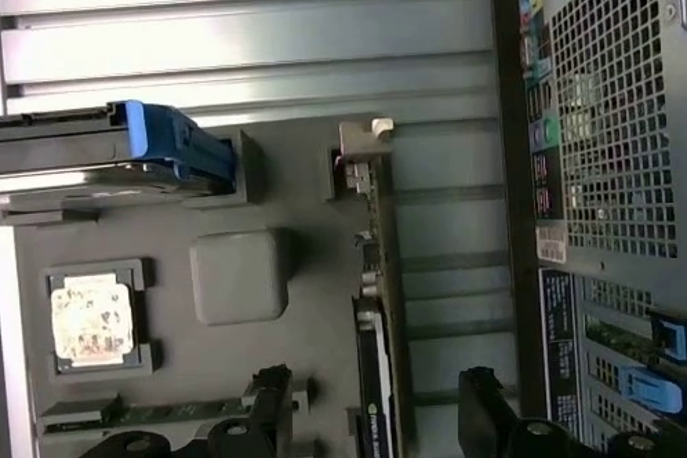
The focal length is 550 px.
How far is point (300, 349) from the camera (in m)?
0.313
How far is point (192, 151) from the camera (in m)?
0.197
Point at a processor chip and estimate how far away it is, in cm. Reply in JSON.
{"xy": [93, 320], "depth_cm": 29.5}
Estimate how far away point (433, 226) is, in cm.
31.9
